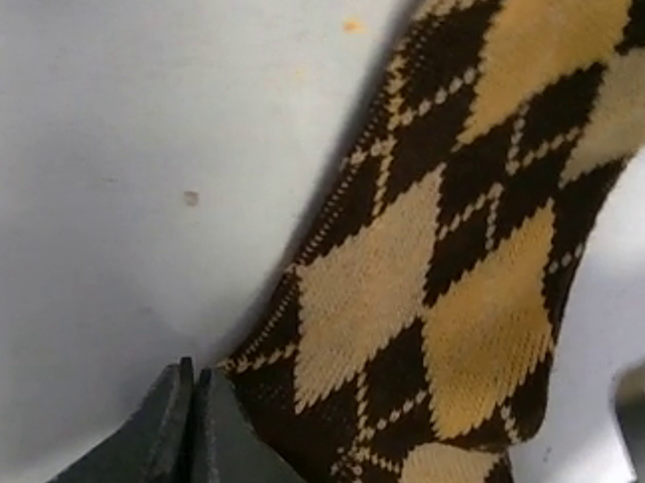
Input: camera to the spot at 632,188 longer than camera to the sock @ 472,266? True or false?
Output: true
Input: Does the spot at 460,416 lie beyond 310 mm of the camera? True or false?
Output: false
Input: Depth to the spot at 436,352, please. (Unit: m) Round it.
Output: 0.19 m or so.
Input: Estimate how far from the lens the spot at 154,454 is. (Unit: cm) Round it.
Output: Estimated at 9 cm.
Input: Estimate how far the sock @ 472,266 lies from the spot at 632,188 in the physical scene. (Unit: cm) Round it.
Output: My estimate is 6 cm.
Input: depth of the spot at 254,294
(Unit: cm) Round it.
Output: 16 cm, roughly.
